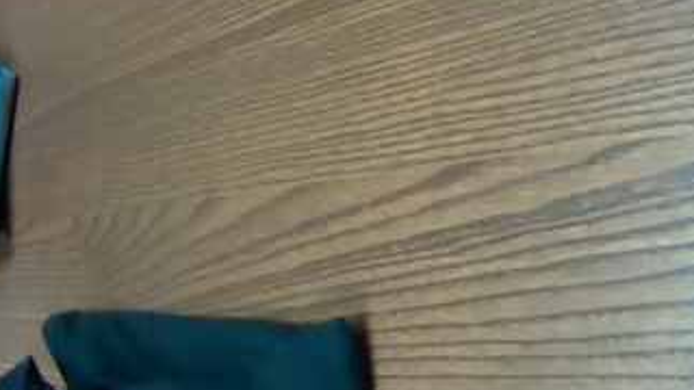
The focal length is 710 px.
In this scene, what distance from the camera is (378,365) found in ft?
1.065

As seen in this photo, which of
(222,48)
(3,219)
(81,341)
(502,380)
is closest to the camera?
(502,380)

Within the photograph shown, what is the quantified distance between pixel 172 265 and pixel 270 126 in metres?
0.125

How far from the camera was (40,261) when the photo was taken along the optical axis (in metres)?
0.598

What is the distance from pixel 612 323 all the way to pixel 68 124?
453mm

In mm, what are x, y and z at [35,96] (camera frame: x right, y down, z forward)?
(-248, -78, 607)

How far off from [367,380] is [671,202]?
6.52 inches

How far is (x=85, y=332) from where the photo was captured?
489mm

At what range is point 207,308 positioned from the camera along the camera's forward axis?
426 millimetres

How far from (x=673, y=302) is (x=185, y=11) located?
1.108 ft

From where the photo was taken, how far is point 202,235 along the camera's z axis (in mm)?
432

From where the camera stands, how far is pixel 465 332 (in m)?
0.290

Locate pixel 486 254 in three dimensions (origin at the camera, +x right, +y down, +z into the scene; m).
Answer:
(0.058, 0.024, 0.283)

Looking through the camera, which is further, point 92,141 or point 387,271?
point 92,141

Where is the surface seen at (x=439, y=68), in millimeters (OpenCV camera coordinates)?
(40, -54, 306)

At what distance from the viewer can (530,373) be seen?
26.6cm

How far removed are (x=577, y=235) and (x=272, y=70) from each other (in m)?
0.199

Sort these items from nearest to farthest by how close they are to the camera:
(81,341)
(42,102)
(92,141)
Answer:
(81,341)
(92,141)
(42,102)

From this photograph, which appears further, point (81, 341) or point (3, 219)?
point (3, 219)

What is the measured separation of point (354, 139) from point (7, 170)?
42.7 centimetres

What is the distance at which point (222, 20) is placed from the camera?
0.422 metres

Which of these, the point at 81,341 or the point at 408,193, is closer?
the point at 408,193

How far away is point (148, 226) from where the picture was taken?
477 mm
